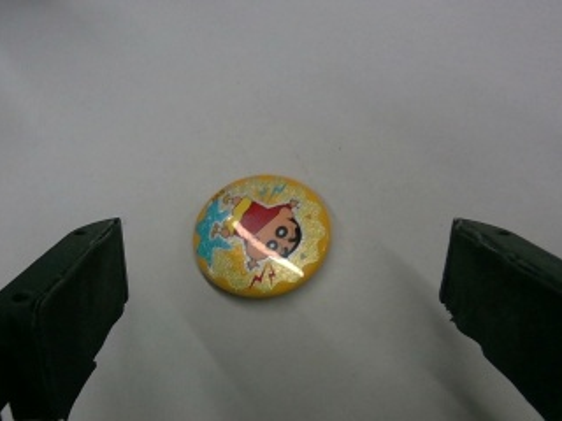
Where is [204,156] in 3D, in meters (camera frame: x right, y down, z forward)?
(-0.029, -0.020, 0.142)

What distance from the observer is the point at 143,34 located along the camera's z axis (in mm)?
181

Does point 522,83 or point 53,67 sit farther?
point 53,67

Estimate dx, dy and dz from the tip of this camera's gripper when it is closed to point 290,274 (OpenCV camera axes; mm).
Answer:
(3, 12, -2)

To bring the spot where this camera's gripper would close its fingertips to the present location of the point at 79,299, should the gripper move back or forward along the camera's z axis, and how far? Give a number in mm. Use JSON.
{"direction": "back", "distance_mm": 46}

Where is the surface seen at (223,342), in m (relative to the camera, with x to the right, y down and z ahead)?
(-0.017, 0.038, 0.109)

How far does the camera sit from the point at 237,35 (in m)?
0.175

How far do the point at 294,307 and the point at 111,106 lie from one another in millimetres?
115

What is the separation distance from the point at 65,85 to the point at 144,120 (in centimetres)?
4.9

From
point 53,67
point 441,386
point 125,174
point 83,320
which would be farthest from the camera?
point 53,67

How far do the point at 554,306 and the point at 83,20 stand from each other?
0.735 feet

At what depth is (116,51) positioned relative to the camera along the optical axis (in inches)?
6.91

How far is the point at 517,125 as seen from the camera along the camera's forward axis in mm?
143

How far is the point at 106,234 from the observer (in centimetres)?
7.8

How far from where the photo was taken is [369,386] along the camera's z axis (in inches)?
4.04

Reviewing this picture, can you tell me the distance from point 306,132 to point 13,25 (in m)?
0.174

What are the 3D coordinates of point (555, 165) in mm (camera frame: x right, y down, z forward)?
(91, -15, 134)

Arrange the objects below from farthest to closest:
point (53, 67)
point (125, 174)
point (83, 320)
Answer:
1. point (53, 67)
2. point (125, 174)
3. point (83, 320)

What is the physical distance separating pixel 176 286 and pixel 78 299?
2.08 inches

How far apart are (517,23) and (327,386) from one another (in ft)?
0.547

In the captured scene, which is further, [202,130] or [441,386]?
[202,130]

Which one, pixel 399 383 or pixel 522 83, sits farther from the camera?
pixel 522 83

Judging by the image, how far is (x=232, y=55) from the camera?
16.9cm

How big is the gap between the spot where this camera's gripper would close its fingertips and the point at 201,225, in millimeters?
27

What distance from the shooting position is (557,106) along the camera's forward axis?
0.146m

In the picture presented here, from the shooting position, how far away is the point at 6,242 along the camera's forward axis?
0.128 metres

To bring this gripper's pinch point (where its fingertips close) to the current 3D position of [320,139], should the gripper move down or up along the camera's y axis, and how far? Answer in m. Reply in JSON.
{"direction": "up", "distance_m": 0.033}
